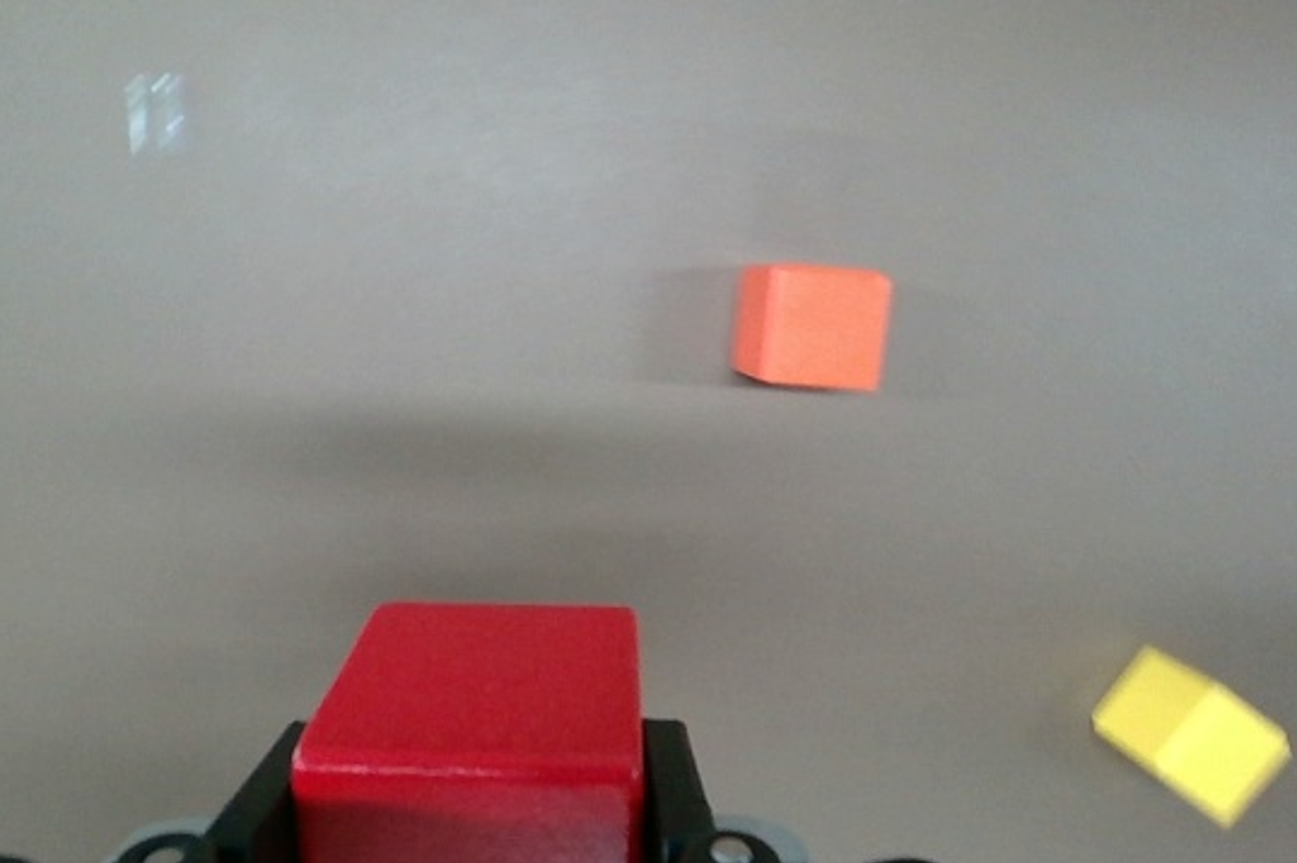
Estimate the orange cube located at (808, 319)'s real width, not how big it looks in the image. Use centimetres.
6.3

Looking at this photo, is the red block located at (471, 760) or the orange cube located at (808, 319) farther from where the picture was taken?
orange cube

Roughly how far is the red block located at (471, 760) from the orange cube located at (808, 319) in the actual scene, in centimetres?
29.5

